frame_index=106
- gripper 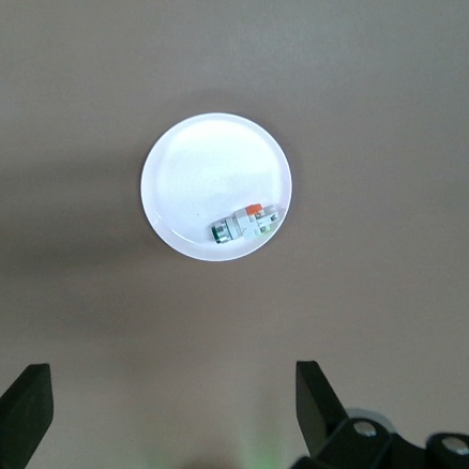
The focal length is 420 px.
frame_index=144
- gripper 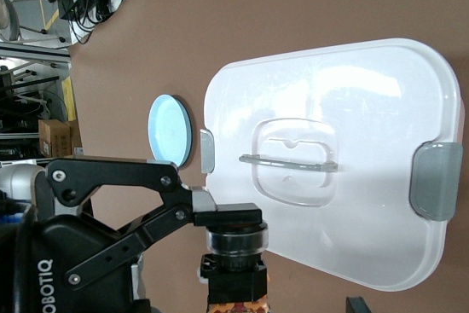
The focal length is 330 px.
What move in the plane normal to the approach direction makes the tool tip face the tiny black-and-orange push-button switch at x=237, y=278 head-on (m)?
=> Left by 0.007 meters / up by 0.005 meters.
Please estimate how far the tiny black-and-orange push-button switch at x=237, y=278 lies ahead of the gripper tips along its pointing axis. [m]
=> 0.020 meters.
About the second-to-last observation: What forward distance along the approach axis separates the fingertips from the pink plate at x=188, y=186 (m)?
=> 0.367 meters.
